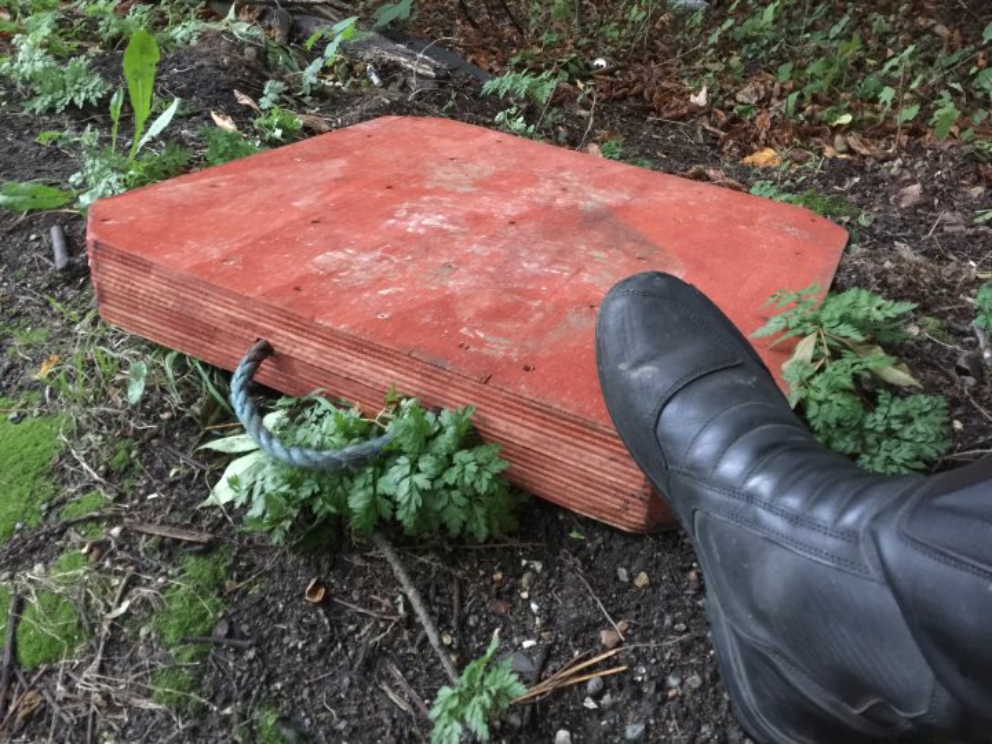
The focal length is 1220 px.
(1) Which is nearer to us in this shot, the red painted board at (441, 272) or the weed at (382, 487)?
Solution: the weed
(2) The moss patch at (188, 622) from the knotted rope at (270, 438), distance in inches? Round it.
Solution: roughly 5 inches
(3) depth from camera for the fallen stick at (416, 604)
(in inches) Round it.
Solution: roughly 32 inches
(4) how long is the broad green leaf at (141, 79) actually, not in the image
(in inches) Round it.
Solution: roughly 5 inches
